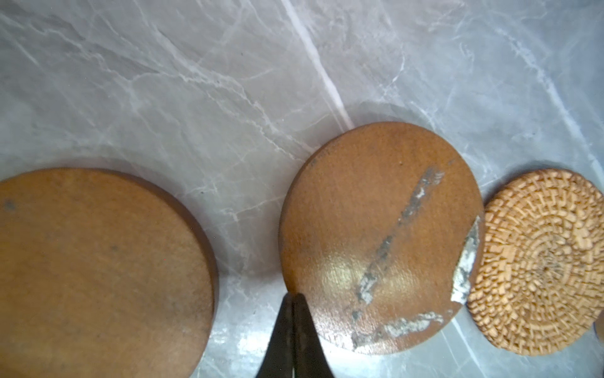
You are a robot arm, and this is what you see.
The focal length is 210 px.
Vertical misalignment, gripper frame, to the scratched glossy brown disc coaster @ [382, 206]: how much and which way?
up 1.3 inches
In the approach direction, what's the distance between the fingertips and the scratched glossy brown disc coaster @ [382, 206]?
1.1 inches
What is the lateral distance, with direction, from the gripper tips to the tan woven round coaster @ [535, 301]?
right 5.7 inches
Along the approach direction, how far must the gripper still advance to reach the tan woven round coaster @ [535, 301]?
0.8 inches
